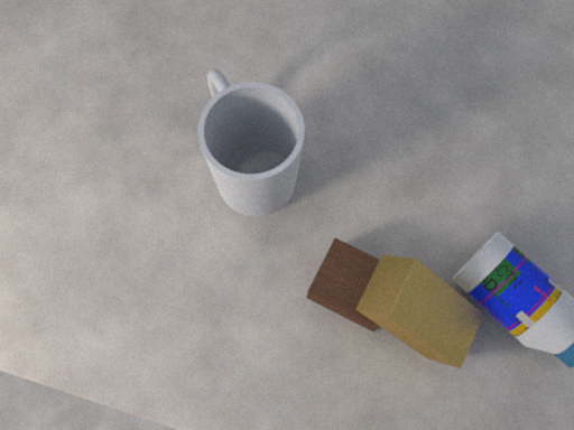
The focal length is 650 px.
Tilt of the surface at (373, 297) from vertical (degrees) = 37
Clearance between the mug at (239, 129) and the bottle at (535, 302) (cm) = 14.2
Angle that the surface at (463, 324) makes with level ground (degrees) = 37
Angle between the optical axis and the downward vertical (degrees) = 17
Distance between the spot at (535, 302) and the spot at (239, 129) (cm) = 25.6
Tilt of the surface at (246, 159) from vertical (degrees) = 90
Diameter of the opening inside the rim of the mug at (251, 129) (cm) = 6.5
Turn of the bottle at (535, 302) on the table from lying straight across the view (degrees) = 45
